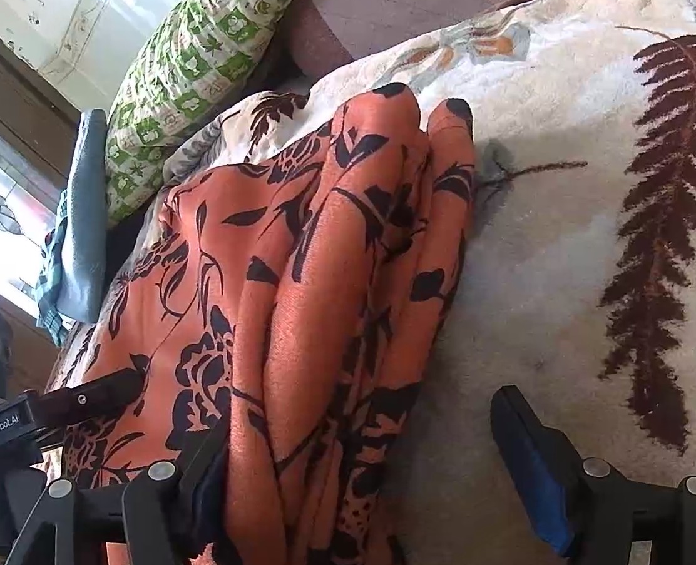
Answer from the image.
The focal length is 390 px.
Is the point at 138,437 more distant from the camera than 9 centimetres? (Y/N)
Y
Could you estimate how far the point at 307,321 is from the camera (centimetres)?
9.3
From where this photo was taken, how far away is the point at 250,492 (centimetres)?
7.8
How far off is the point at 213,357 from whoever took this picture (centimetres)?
15.9
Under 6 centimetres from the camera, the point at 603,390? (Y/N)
N
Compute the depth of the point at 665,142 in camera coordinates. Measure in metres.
0.116
